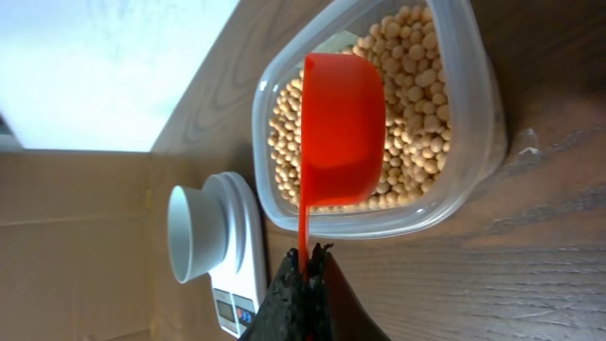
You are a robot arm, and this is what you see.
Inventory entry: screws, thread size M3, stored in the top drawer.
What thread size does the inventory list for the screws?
The inventory lists the screws' thread size as M3.
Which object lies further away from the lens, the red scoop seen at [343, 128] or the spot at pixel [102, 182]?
The spot at pixel [102, 182], I'd say.
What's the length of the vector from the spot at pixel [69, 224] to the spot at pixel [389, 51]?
Estimated: 116.5 cm.
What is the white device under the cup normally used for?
Weighing things
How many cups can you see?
Just one
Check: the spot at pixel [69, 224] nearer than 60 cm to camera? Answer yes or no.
No.
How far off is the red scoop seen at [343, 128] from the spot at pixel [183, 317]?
I get 76.0 cm.
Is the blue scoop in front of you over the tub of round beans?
The scoop over the tub of beans is orange-red, not blue.
